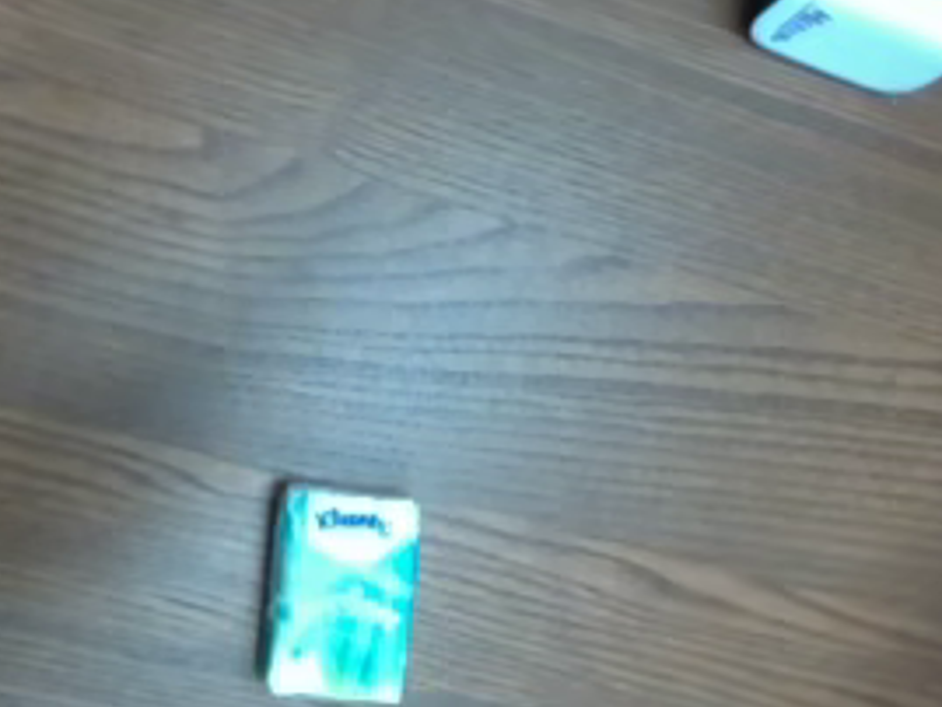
**Question:** What does the teal packet measure across?
**Answer:** I'd say 52 mm.

**Question:** Can u tell how long the teal packet is
**Answer:** I'd say 74 mm.

**Question:** Quick one: depth of the teal packet?
**Answer:** Close to 419 mm.

